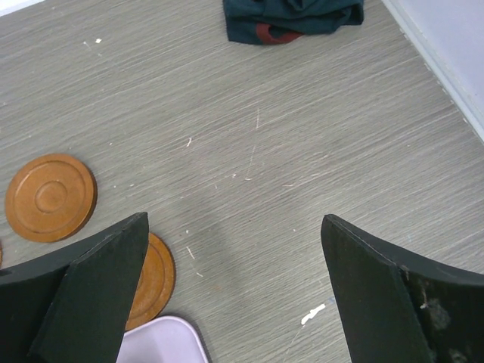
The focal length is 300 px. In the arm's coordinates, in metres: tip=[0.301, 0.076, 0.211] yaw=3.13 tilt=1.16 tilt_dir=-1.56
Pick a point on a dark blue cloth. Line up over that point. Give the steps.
Dark blue cloth: at (262, 22)
Going straight down, the gripper lands at: (247, 250)
Error right in the image ~ 0.025 m
Error up in the image ~ 0.284 m
Image right, in the arm's axes = (cos(yaw), sin(yaw)) = (cos(3.13), sin(3.13)) = (-1.000, 0.012)
Image up, in the arm's axes = (-sin(yaw), cos(yaw)) = (-0.012, -1.000)
Move = error right * image right + error up * image up = 0.025 * (-1.000, 0.012) + 0.284 * (-0.012, -1.000) = (-0.028, -0.284) m
Goal = tip + move = (0.301, 0.076) + (-0.028, -0.284) = (0.273, -0.208) m
Distance to move = sqrt((-0.028)**2 + (-0.284)**2) = 0.285 m
Already lined up (within 0.02 m)? 0.285 >= 0.02, so no
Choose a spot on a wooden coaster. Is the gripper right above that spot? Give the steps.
Wooden coaster: at (51, 197)
Going straight down, the gripper lands at: (247, 250)
Error right in the image ~ -0.237 m
Error up in the image ~ 0.062 m
Image right, in the arm's axes = (cos(yaw), sin(yaw)) = (cos(3.13), sin(3.13)) = (-1.000, 0.012)
Image up, in the arm's axes = (-sin(yaw), cos(yaw)) = (-0.012, -1.000)
Move = error right * image right + error up * image up = -0.237 * (-1.000, 0.012) + 0.062 * (-0.012, -1.000) = (0.236, -0.065) m
Goal = tip + move = (0.301, 0.076) + (0.236, -0.065) = (0.537, 0.011) m
Distance to move = sqrt(0.236**2 + (-0.065)**2) = 0.245 m
Lined up (within 0.02 m)? 0.245 >= 0.02, so no
